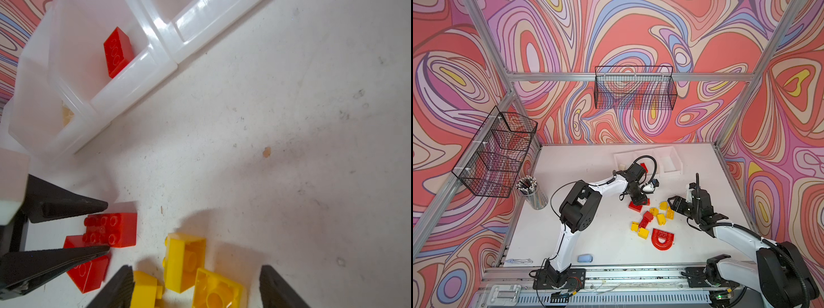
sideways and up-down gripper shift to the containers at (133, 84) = 5.9 cm to the left, 7.2 cm up
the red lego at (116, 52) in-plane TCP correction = 9.5 cm to the left, 10.2 cm up
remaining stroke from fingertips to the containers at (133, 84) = 14.7 cm
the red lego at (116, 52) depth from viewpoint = 24.2 cm
